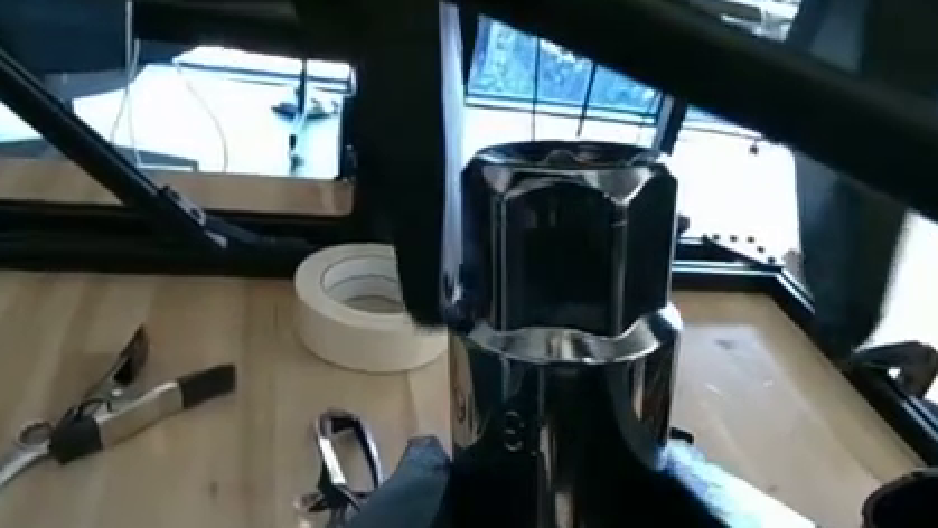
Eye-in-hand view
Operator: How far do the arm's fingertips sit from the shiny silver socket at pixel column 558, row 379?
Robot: 3.1 centimetres.
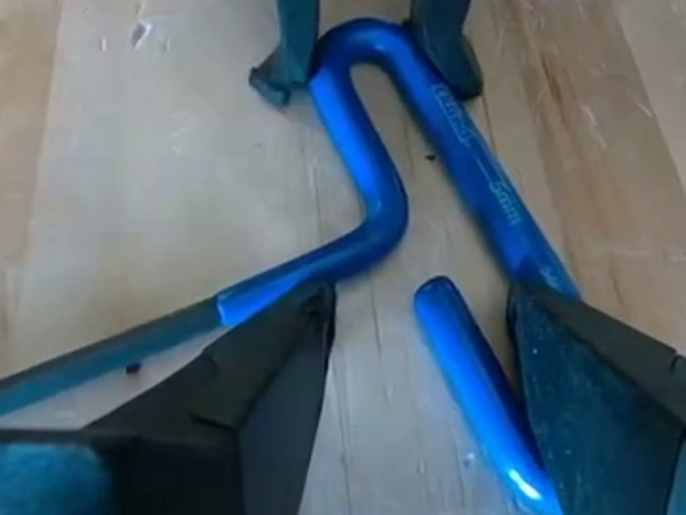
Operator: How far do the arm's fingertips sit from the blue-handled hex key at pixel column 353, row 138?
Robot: 3.7 centimetres.
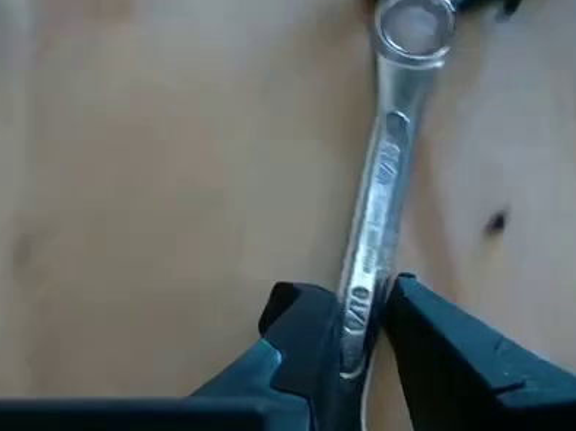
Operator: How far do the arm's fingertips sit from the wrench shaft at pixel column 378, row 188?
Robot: 2.6 centimetres.
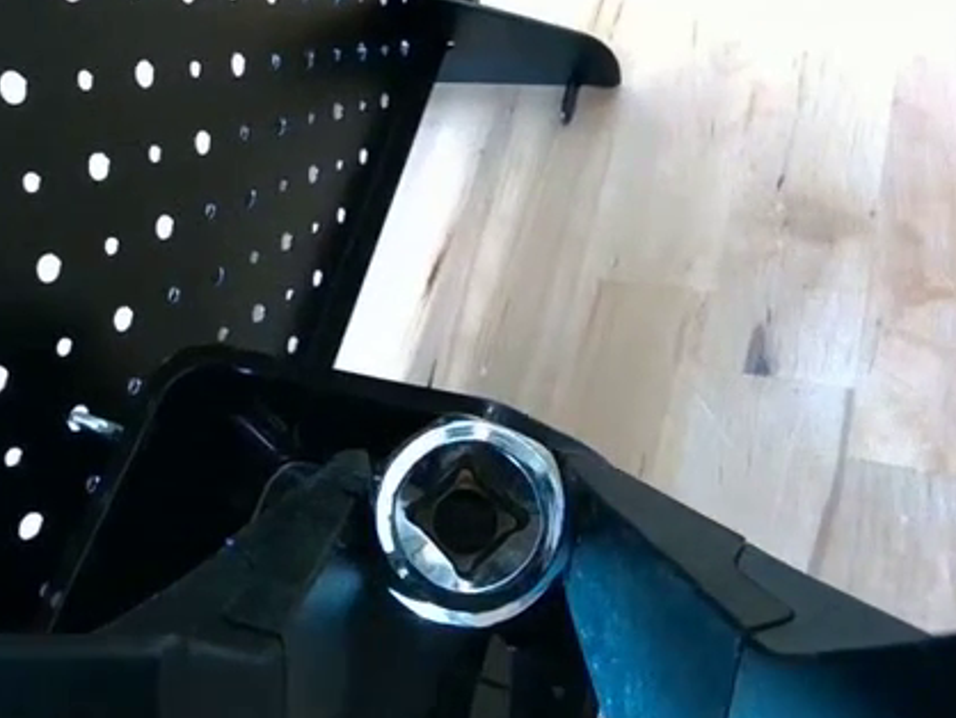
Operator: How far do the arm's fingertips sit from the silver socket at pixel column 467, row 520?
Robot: 0.9 centimetres.
